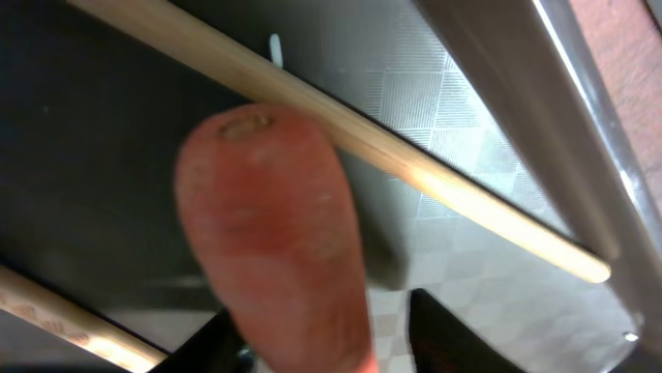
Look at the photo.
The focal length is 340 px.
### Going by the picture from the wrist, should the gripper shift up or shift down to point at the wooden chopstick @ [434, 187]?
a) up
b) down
a

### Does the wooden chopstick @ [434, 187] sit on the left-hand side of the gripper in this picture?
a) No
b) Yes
a

